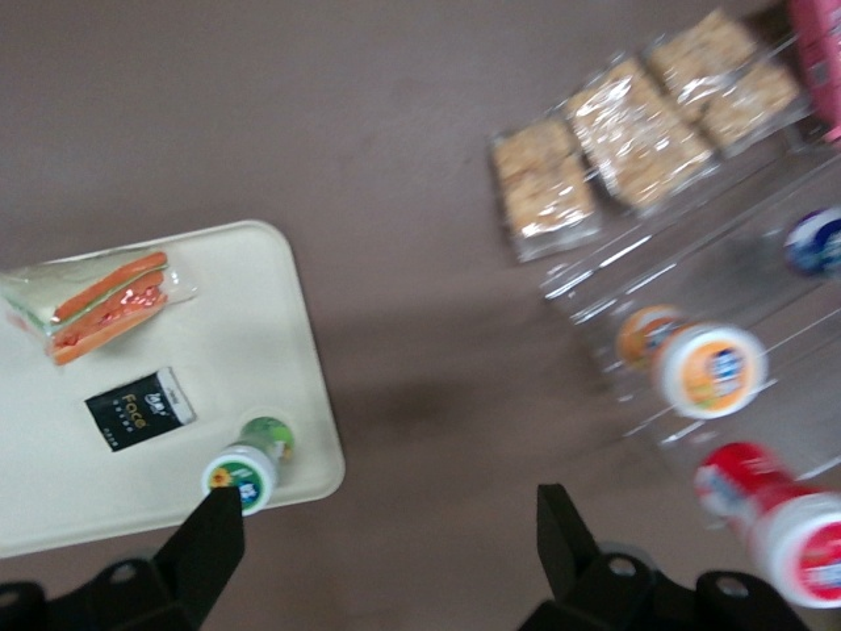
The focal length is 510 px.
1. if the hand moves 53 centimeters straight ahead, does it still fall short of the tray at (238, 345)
No.
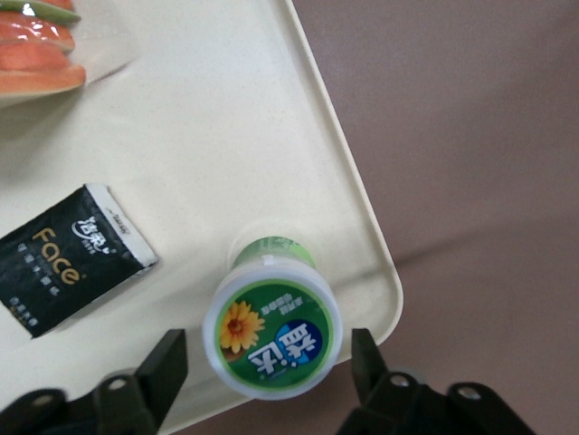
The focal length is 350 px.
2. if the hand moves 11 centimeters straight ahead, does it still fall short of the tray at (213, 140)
No.
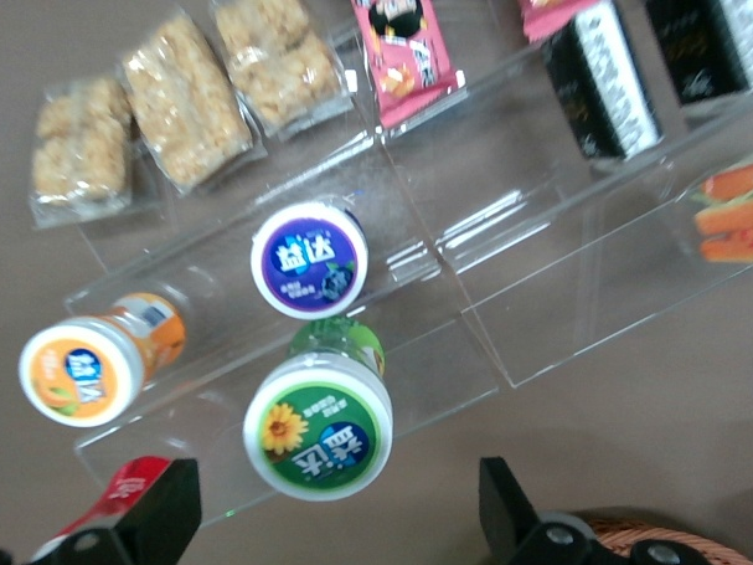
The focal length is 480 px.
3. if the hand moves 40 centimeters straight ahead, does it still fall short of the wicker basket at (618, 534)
No.
